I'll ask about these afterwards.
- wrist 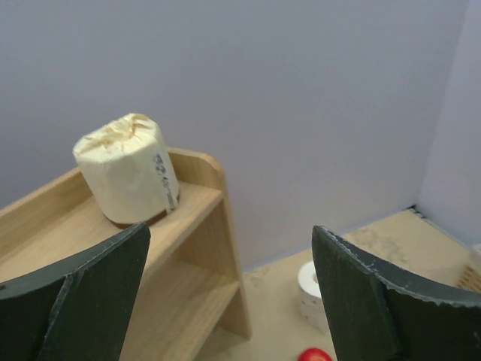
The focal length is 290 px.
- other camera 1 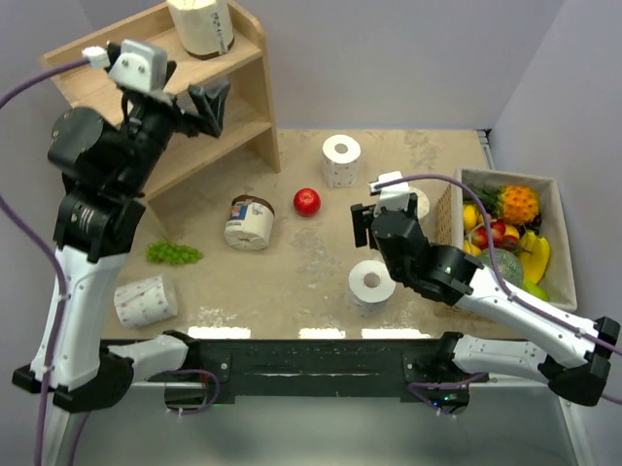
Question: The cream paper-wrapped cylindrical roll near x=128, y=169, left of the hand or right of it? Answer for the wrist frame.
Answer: Left

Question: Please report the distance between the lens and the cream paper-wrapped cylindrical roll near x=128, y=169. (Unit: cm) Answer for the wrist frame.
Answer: 33.7 cm

